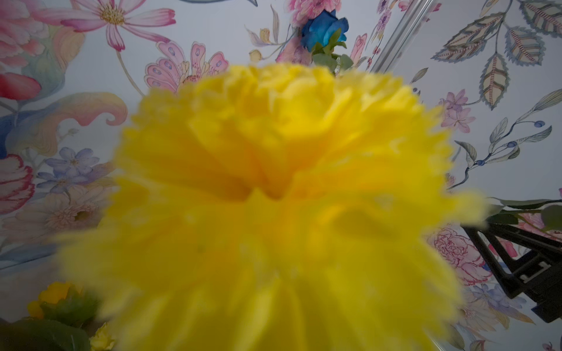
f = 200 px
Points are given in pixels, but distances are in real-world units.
What's the length of the vector from point (68, 214) to point (263, 20)? ~42.1 cm
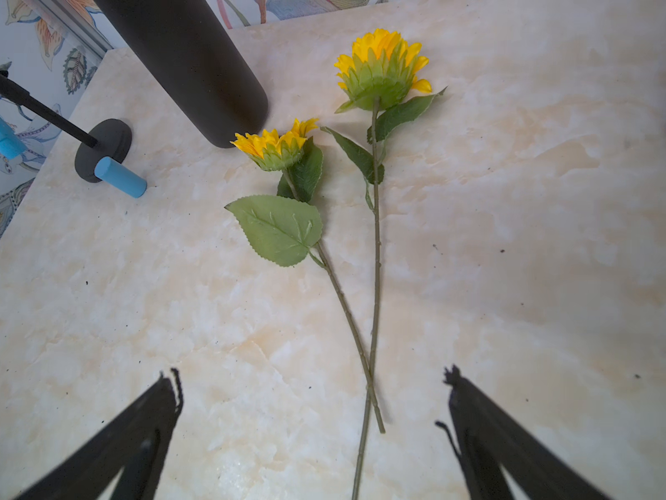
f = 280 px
What's the length of the vector from point (528, 25) to point (214, 442)? ~49.2 cm
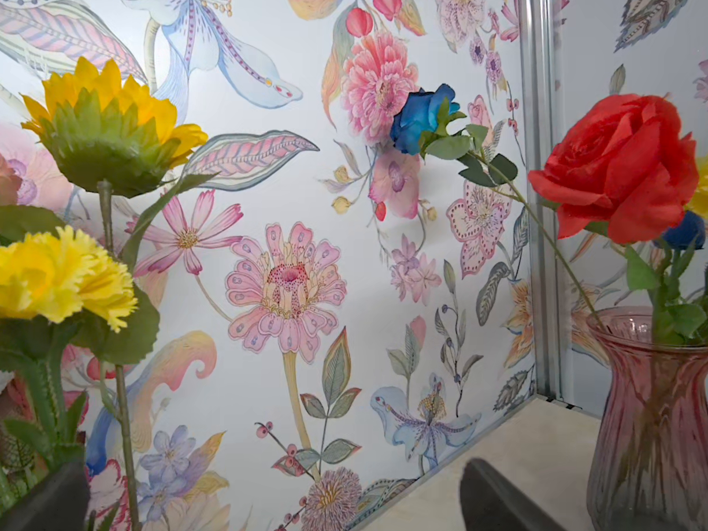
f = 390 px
What's the length of the vector from point (345, 60) to point (141, 33)? ~22.4 cm
